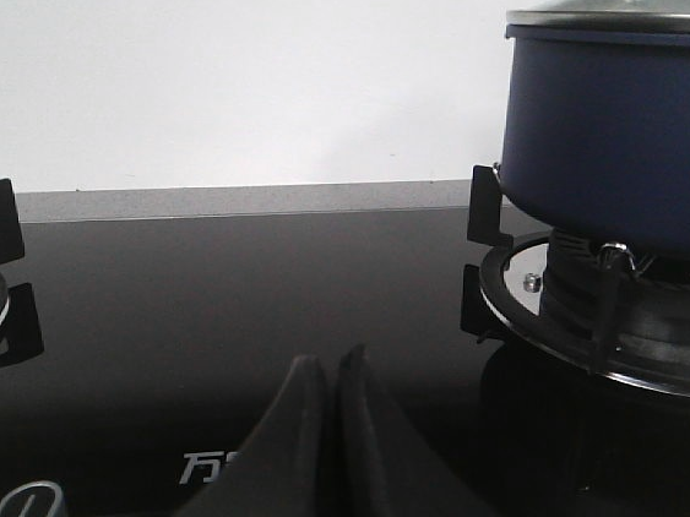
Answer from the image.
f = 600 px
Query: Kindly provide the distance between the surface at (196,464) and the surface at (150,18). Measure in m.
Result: 0.385 m.
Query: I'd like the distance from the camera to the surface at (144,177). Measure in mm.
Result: 532 mm.
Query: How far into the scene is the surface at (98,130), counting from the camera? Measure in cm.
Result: 50.9 cm.
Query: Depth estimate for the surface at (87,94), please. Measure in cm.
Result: 49.6 cm.
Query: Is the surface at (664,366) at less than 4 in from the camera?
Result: No.
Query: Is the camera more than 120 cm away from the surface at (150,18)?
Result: No.
